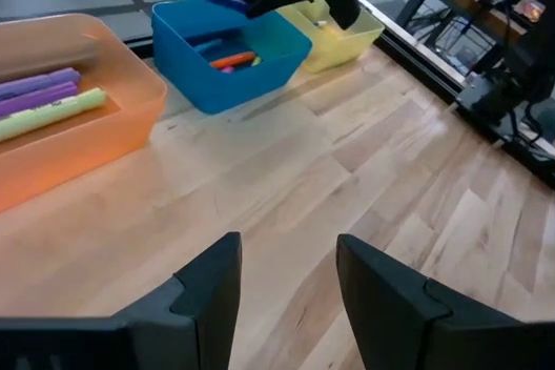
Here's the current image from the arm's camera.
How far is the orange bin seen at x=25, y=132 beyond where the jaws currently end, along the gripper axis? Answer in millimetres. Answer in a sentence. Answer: The axial distance from the jaws to the orange bin seen at x=25, y=132 is 202 millimetres.
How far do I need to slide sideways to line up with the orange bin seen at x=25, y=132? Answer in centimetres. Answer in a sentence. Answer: The off-center distance of the orange bin seen at x=25, y=132 from the gripper centerline is 22.2 centimetres to the left.
